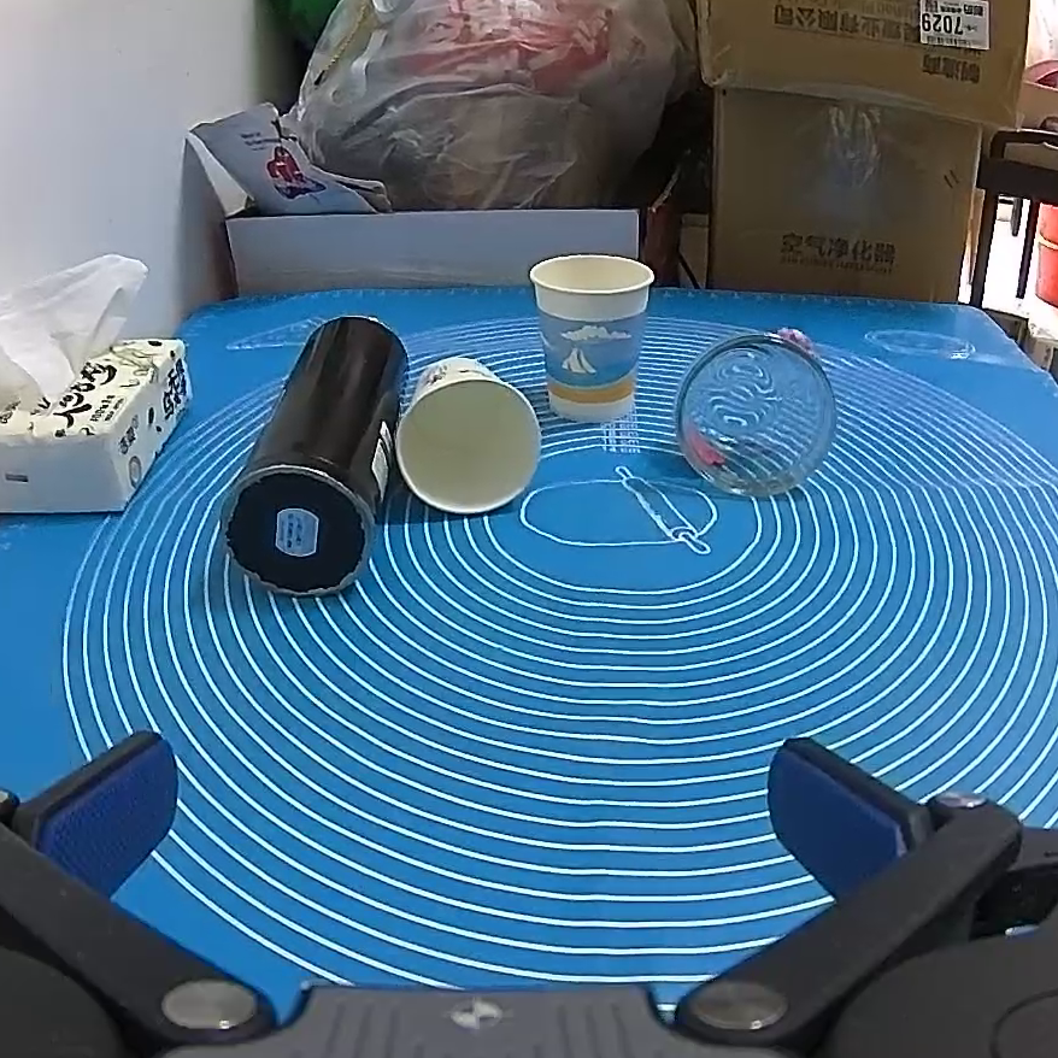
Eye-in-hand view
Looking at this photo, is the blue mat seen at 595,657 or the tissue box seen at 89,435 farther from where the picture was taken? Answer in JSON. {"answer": "tissue box"}
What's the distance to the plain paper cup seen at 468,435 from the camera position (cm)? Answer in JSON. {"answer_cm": 43.3}
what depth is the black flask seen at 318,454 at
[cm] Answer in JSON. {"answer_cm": 38.1}
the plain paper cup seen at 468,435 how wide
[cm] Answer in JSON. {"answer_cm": 7.0}
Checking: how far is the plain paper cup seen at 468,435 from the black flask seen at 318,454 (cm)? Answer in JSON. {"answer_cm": 8.3}
